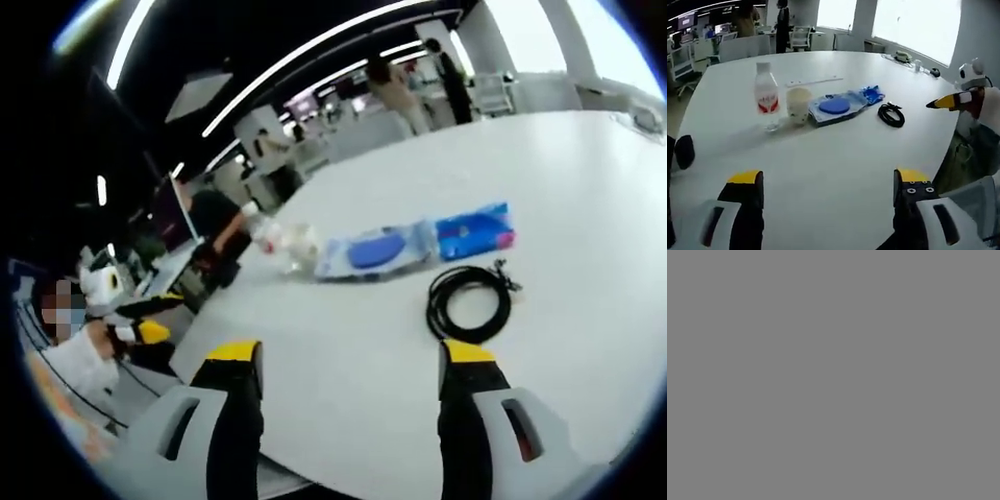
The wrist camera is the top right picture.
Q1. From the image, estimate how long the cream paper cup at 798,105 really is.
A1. 100 millimetres.

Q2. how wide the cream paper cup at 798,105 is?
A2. 54 millimetres.

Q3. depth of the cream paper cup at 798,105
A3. 336 millimetres.

